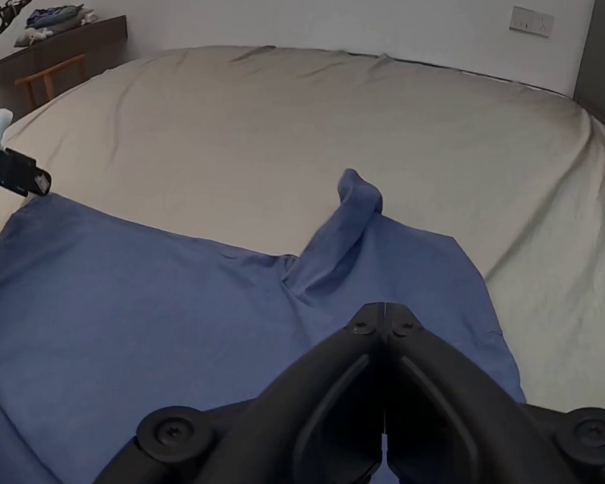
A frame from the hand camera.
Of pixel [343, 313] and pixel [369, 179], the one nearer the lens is pixel [343, 313].
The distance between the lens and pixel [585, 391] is sixteen centimetres.
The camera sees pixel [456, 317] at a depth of twenty-three centimetres.
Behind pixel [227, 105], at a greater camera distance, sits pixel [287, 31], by forty-three centimetres.
